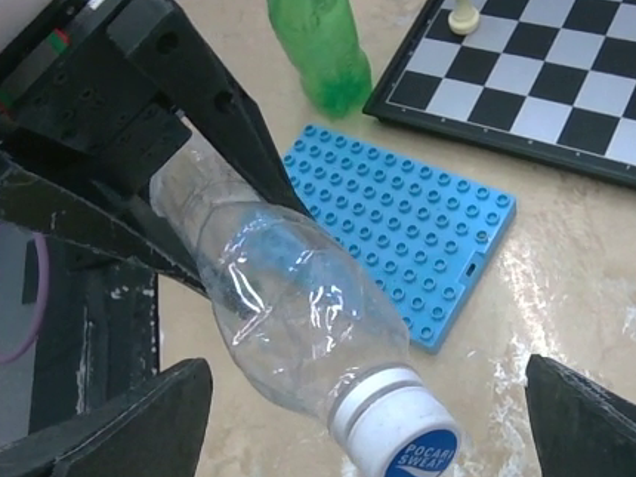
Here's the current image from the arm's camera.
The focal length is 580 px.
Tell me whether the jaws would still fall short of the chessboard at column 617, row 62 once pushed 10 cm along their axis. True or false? true
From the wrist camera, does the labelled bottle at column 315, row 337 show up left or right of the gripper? left
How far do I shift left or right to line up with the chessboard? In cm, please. 18.6 right
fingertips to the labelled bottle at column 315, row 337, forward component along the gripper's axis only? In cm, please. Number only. 2.3
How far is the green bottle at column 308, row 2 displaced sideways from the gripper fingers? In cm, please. 4.3 left
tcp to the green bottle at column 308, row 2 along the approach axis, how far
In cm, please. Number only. 33.6
